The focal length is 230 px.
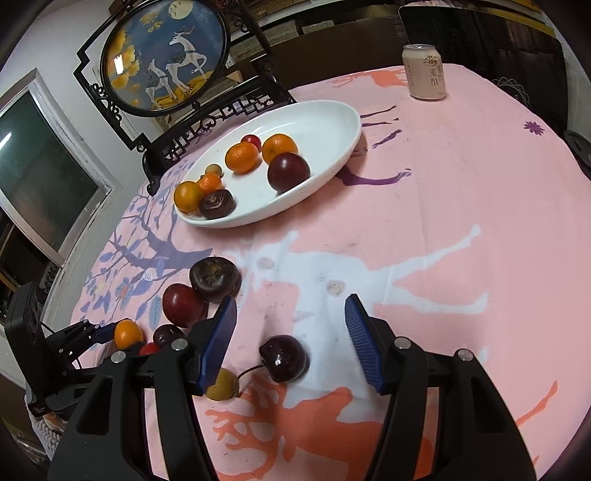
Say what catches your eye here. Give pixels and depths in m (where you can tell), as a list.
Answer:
- pale drink can [424, 72]: 0.219 m
- small yellowish fruit [220, 385]
- dark cherry [284, 358]: 0.115 m

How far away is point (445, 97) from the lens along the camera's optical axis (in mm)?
243

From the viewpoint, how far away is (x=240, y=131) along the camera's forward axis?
0.351 meters

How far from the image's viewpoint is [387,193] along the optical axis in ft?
0.598

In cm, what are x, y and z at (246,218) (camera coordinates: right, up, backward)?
(-3.8, 2.0, -18.7)

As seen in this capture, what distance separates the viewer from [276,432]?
104 mm

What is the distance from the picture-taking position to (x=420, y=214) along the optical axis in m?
0.156

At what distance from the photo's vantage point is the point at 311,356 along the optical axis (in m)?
0.130

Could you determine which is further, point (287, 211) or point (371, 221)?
point (287, 211)

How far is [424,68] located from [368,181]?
22.8 centimetres

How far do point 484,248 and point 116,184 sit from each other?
1565mm

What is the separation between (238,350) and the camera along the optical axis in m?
0.152

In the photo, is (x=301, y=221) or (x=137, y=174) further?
(x=137, y=174)

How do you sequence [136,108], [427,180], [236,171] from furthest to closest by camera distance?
1. [136,108]
2. [236,171]
3. [427,180]

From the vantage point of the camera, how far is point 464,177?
0.154 metres

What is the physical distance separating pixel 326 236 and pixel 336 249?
16mm

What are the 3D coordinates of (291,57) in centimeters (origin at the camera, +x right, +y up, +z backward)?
(-0.2, 89.1, -83.7)

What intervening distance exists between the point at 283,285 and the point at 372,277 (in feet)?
0.219
